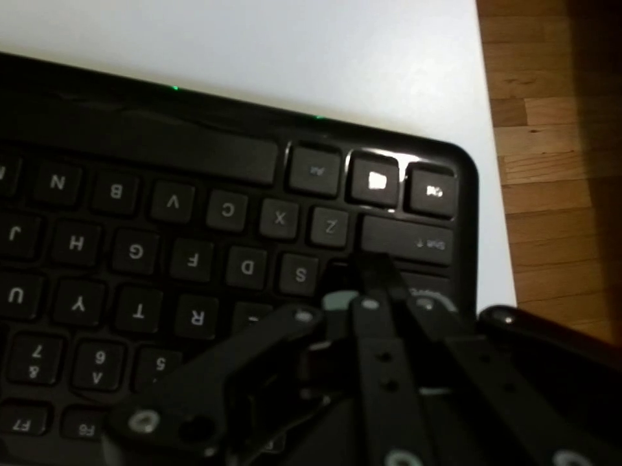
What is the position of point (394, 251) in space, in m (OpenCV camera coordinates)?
(0.031, 0.007, 0.179)

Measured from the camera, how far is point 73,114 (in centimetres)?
15.9

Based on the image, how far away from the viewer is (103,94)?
6.52 inches

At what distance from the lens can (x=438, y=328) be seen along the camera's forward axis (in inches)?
4.61

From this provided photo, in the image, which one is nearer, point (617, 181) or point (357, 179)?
point (357, 179)

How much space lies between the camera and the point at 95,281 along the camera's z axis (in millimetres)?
154

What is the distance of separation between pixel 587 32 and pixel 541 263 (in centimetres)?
54.2

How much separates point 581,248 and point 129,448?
1.144 metres

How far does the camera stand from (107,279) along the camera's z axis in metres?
0.156

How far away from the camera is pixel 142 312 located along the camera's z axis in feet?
0.510

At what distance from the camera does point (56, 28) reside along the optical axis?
0.177 m

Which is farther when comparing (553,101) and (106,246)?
(553,101)

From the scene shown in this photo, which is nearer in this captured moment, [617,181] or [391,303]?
[391,303]

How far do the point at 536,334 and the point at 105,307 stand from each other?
0.417 feet

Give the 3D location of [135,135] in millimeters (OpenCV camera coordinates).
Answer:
(-61, -34, 163)

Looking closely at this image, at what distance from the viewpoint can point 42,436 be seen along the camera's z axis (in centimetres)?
14.4

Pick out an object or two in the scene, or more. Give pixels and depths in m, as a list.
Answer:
- Shift key (407,241): 0.182 m

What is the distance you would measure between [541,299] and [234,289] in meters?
1.000
